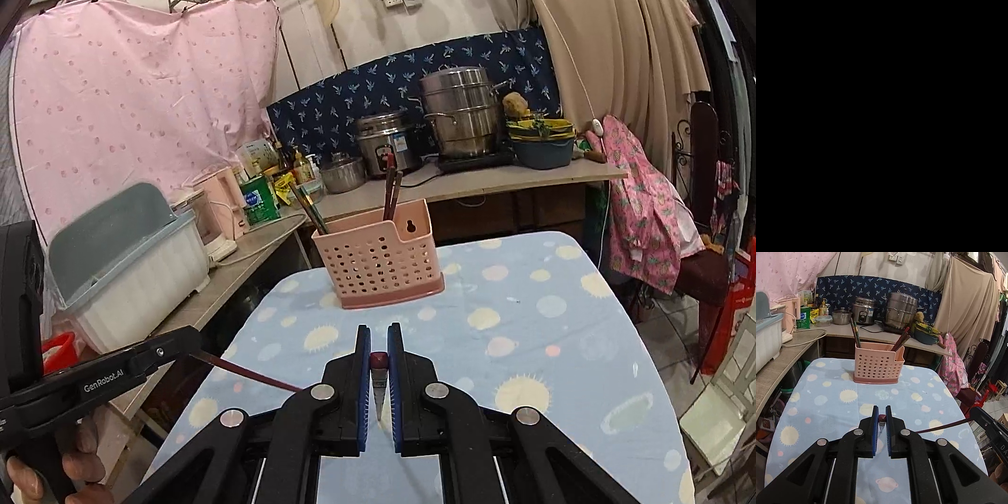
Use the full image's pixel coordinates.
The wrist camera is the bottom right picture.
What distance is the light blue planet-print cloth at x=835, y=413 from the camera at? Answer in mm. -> About 328 mm.
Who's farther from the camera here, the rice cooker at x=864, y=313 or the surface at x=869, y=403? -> The rice cooker at x=864, y=313.
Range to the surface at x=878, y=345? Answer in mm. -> About 443 mm.
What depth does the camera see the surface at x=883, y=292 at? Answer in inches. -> About 41.1 in.
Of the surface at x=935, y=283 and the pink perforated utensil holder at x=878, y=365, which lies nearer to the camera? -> The pink perforated utensil holder at x=878, y=365.
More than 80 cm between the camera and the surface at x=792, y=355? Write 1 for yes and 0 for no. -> 0
